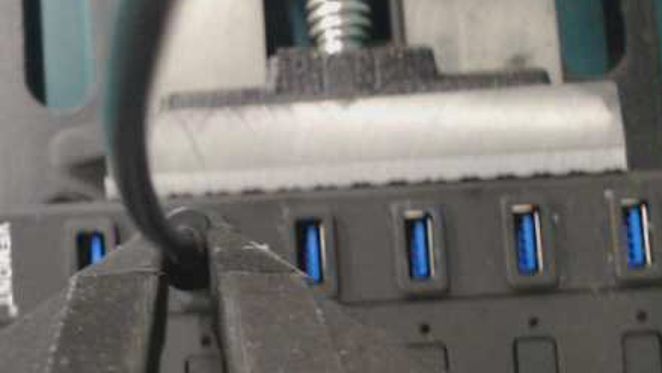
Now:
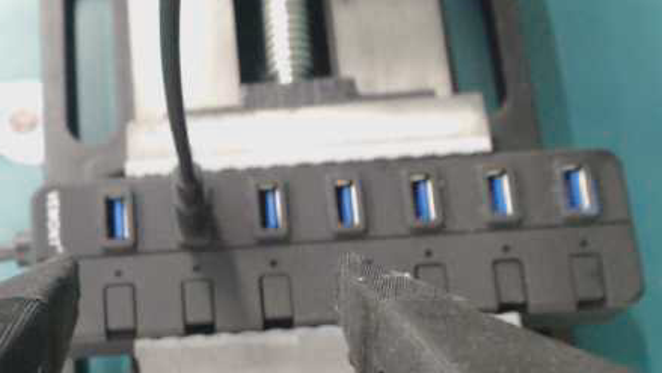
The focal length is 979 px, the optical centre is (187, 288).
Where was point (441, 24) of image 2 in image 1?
out of view
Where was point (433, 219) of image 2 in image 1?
[542, 272]
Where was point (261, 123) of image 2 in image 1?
[299, 117]
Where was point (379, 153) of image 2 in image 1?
[468, 169]
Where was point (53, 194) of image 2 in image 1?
[3, 227]
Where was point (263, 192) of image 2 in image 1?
[302, 226]
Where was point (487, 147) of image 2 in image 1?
[622, 163]
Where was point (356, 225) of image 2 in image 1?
[434, 280]
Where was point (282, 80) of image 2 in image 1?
[329, 49]
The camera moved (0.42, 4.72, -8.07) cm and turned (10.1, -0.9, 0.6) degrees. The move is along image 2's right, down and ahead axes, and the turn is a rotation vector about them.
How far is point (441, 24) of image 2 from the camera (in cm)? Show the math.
In image 1: out of view, so can't triangulate
Depth by eye ≈ 30.9 cm
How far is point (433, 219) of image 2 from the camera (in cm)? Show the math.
In image 1: (542, 272)
Lens distortion: small
Without the rotation = (542, 272) rotated by (-10.1, 0.9, -0.6) degrees = (565, 442)
Disparity in y = 442 - 219 = 223 px
Pixels from centre = 442 - 288 = 154 px
Depth = (focal length * move down - pixels from centre * move ahead) / disparity = (979 * 4.72 - 154 * (-8.07)) / 223 = (4620.88 - (-1242.78)) / 223 = 5863.66 / 223 = 26.3 cm
